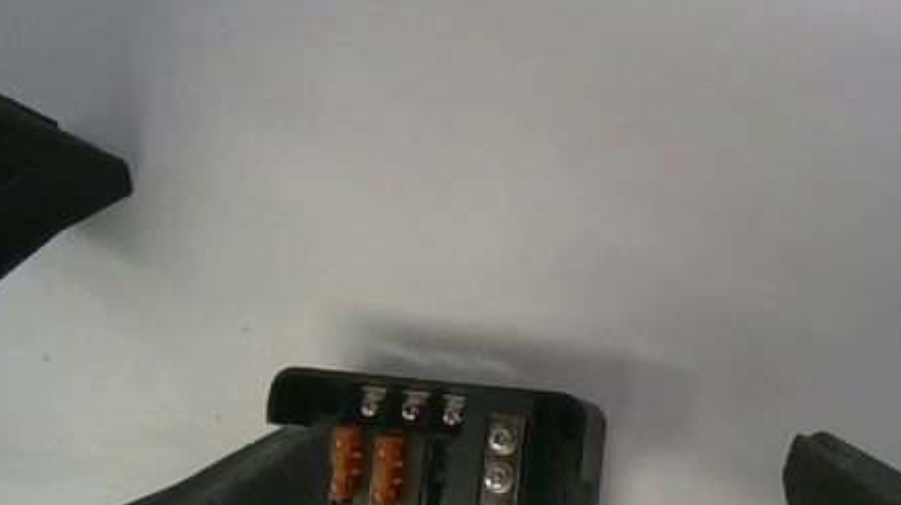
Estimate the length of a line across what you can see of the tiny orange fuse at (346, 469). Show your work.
True size ≈ 1.9 cm
Edge pixels: (346, 428), (346, 501)
Size in the image = 501 - 428 = 73 px
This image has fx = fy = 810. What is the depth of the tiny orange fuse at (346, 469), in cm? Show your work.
Distance from the camera = focal length × true size / size in the image = 810 × 1.9 / 73 = 21.1 cm
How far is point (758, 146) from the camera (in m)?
0.230
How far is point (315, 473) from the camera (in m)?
0.143
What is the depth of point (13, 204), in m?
0.236
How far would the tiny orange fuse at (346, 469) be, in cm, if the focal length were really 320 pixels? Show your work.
Distance from the camera = focal length × true size / size in the image = 320 × 1.9 / 73 = 8.3 cm
